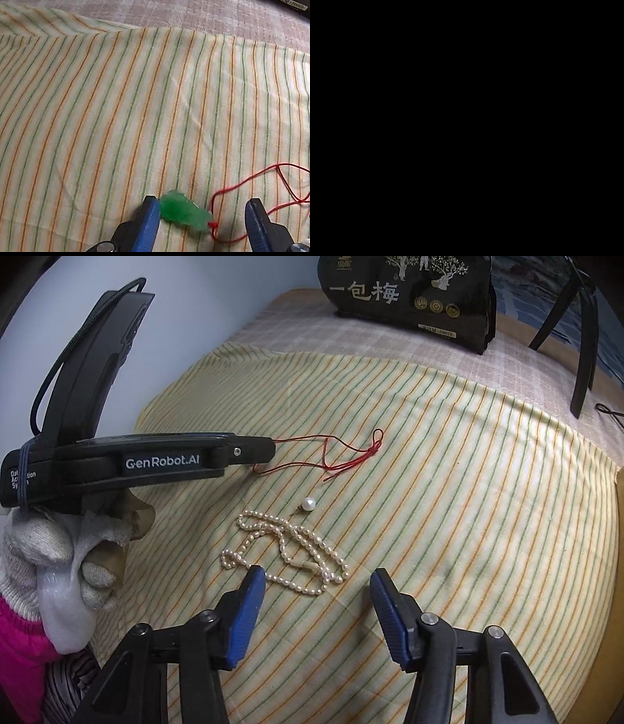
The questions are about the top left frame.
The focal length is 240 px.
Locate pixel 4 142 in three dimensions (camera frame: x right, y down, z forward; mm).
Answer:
(-102, 8, 136)

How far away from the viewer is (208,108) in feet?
0.50

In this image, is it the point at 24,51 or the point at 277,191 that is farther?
the point at 24,51

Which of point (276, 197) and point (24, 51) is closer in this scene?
point (276, 197)

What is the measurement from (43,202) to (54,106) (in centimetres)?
6.1

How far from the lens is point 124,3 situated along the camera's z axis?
0.20 meters

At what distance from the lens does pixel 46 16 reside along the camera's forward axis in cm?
18.4

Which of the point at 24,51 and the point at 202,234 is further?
the point at 24,51

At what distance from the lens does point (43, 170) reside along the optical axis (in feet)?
0.43

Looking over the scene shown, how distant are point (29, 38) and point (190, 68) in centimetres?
14.1

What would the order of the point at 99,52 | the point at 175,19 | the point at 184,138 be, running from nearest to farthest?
the point at 184,138, the point at 99,52, the point at 175,19

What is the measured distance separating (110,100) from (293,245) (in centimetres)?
12.9

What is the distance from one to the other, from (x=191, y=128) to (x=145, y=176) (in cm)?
4.1

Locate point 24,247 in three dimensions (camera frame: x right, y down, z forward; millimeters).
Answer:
(-80, 67, 110)

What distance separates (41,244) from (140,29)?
0.530ft

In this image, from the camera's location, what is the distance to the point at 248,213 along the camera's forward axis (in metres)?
0.10

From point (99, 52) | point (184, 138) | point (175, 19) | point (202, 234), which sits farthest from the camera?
point (175, 19)

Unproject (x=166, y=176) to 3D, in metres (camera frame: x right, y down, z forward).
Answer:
(0.006, 0.028, 0.133)

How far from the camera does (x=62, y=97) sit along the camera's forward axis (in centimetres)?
15.1

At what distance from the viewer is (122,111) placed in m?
0.15

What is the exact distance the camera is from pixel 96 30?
0.586 ft

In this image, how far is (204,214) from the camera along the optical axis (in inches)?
4.84

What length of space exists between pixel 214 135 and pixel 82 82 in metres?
0.10
